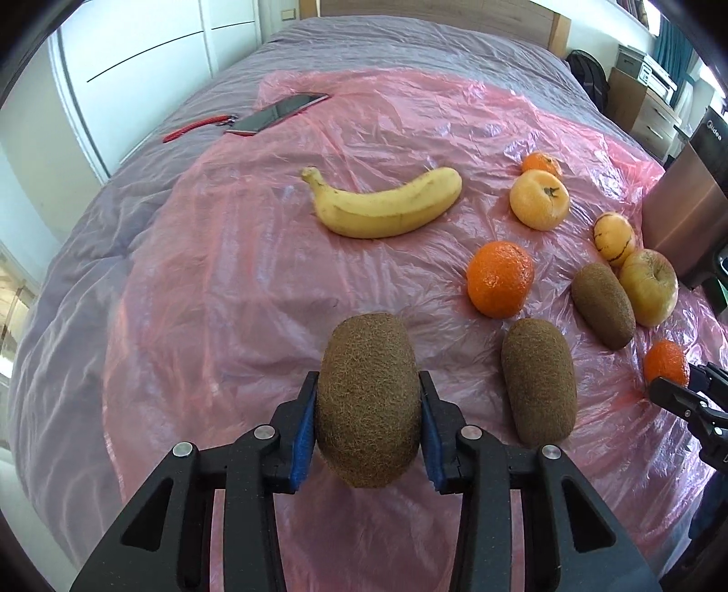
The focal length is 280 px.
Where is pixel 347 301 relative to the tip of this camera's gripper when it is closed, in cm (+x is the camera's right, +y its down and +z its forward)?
(-1.0, -3.8, 2.3)

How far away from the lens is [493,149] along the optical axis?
9.07 inches

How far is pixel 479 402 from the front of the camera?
133 mm

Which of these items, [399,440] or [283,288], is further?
[283,288]

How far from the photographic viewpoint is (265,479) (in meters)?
0.062

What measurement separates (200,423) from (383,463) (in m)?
0.091

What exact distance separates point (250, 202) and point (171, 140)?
27.3cm

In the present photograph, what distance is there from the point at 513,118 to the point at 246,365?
40.1cm

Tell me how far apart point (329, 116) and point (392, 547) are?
0.359 m

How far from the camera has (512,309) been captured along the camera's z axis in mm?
145

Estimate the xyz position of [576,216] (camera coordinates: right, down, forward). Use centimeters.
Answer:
(20.5, -8.8, 20.5)

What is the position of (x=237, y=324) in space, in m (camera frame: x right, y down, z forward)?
(-0.069, 0.009, 0.140)

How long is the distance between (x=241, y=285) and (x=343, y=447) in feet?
0.364

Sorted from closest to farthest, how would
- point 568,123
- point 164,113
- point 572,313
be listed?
point 572,313 < point 568,123 < point 164,113

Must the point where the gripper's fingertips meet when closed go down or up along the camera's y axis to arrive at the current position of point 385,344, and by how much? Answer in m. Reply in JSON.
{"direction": "up", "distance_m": 0.021}

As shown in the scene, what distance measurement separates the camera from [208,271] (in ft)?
0.513

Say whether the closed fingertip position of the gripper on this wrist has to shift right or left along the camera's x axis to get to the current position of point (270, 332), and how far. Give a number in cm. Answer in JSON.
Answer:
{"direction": "left", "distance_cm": 4.9}

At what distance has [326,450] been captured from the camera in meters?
0.089

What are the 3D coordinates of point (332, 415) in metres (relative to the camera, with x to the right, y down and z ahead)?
(-0.011, 0.037, 0.091)

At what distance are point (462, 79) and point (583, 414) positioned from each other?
0.469 metres

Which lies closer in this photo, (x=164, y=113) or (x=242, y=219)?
(x=242, y=219)

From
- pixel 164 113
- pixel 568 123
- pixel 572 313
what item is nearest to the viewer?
pixel 572 313

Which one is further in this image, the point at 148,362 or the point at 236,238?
the point at 236,238

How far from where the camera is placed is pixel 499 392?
135 millimetres

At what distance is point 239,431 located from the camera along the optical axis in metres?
0.112

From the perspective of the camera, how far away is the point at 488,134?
242 mm

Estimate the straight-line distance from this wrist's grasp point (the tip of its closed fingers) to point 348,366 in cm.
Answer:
3.6
